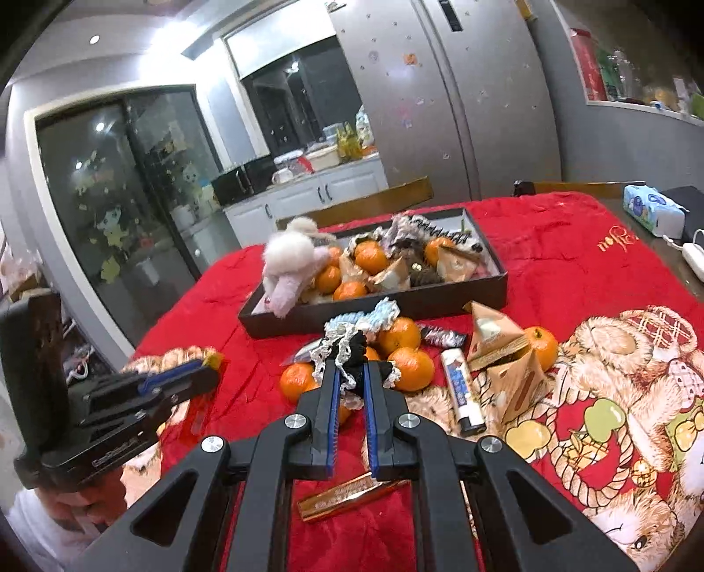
[request] If you pan a magnifier upward starting at the photo's bottom edge, which of the gold bar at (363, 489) or the pink plush toy does it pass over first?
[reply] the gold bar
[request] If both were identical tools, which would look smaller to this wrist camera, the gold bar or the pink plush toy?
[reply] the pink plush toy
[request] Suppose we store range-from-camera for the gold bar and the pink plush toy. Which gets the minimum of the two ranges, the gold bar or the pink plush toy?
[reply] the gold bar
[request] In a top-to-bottom list of what's in the photo, would the pink plush toy be placed after the gold bar?
[reply] no
